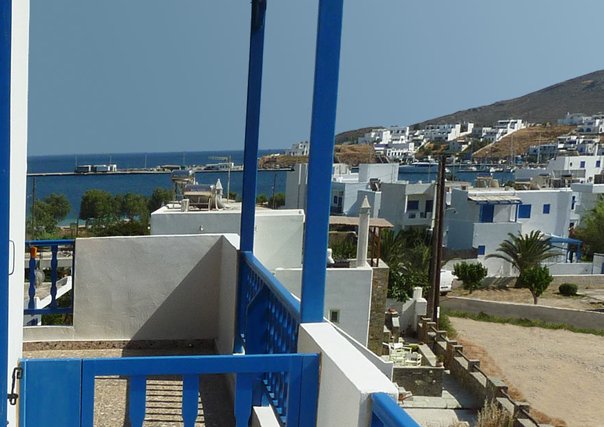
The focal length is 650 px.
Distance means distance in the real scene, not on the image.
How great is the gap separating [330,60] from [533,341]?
72.9 ft

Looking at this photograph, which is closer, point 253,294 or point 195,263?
point 253,294

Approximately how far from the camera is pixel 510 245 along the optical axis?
28839 mm

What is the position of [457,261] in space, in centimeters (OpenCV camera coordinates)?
(769, 235, 3234)

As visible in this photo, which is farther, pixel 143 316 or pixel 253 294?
pixel 143 316

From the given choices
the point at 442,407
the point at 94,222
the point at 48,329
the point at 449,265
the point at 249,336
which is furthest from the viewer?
the point at 94,222

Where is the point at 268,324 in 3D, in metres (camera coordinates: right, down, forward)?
(-0.19, 0.61, 3.59)

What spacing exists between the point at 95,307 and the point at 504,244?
26.2 m

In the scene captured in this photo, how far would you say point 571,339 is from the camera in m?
23.3

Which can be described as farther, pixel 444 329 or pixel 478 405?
pixel 444 329

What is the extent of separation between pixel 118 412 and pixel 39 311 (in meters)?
1.91

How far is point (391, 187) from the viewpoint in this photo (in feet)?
123

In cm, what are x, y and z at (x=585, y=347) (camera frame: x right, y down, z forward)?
(982, 463, 2271)

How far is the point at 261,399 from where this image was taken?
3477mm

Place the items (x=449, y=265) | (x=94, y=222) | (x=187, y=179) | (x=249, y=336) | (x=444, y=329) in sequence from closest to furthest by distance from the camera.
(x=249, y=336), (x=444, y=329), (x=187, y=179), (x=449, y=265), (x=94, y=222)

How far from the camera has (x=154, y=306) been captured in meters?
5.30

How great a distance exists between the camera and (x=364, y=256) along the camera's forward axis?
42.6 feet

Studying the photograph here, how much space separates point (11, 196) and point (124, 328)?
363cm

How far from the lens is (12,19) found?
5.20ft

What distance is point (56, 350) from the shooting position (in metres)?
5.03

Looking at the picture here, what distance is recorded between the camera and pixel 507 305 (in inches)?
1016

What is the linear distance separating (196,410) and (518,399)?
55.6 ft

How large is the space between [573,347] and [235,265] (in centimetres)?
2076
